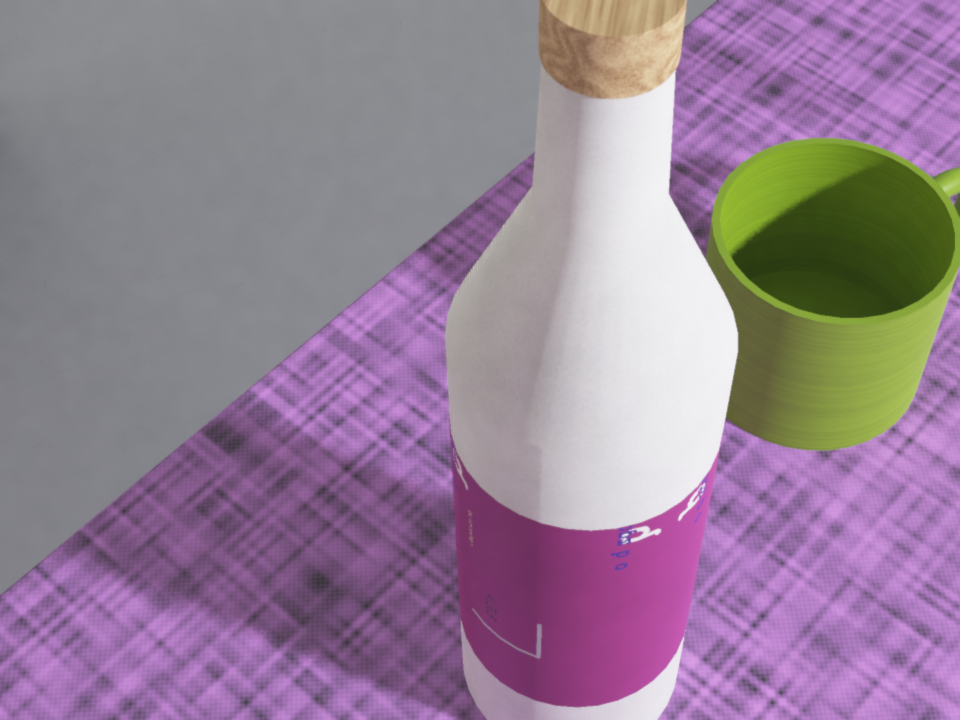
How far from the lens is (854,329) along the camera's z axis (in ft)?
1.82

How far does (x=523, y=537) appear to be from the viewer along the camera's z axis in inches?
17.13

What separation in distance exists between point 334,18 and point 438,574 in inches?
61.31

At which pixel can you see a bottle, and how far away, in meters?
(587,391), 0.386 meters

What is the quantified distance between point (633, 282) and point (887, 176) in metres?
0.27

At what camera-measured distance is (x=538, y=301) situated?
0.38 m

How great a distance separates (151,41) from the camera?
2.03 metres

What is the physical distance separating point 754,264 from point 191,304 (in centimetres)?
119.4

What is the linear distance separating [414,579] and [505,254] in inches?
8.94

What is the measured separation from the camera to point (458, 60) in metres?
2.00

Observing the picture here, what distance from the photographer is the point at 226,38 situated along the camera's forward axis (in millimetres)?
2027

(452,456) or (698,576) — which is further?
(698,576)

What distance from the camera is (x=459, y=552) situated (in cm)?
48.9

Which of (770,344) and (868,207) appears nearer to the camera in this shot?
(770,344)

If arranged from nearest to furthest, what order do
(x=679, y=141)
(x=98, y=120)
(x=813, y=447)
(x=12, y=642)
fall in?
(x=12, y=642) → (x=813, y=447) → (x=679, y=141) → (x=98, y=120)

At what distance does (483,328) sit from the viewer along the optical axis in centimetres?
39.6

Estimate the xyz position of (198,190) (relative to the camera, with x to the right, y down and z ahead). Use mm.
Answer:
(-329, -198, 1872)

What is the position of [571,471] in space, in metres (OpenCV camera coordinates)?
(0.023, 0.028, 0.401)
